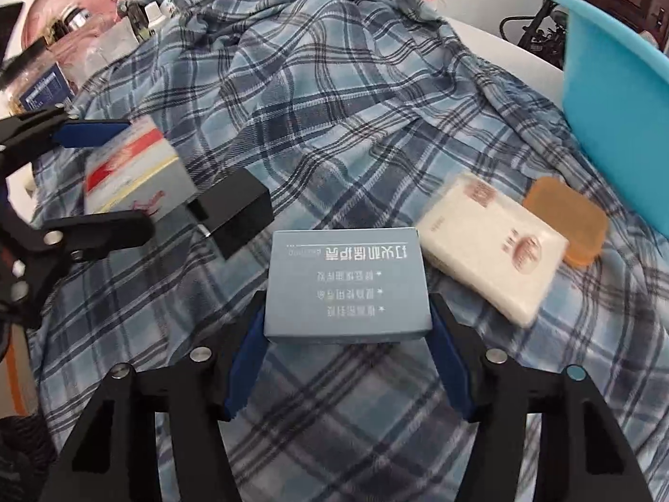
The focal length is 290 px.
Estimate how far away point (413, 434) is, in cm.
10.2
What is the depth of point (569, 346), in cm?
11.6
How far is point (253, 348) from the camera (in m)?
0.087
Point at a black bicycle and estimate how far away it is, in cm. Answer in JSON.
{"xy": [547, 44], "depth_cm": 106.1}
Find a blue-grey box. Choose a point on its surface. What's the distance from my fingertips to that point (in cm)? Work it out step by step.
Where the fingertips would meet: at (347, 302), depth: about 12.9 cm
Blue-grey box: at (337, 286), depth: about 10.8 cm
Ahead = object depth - fingertip depth = 10.8 - 12.9 = -2.1 cm
Right of the fingertips: about -0.4 cm
Down from the fingertips: about -1.2 cm
Straight-line distance = sqrt(ahead^2 + right^2 + down^2) = sqrt((-2.1)^2 + (-0.4)^2 + (-1.2)^2) = 2.5 cm
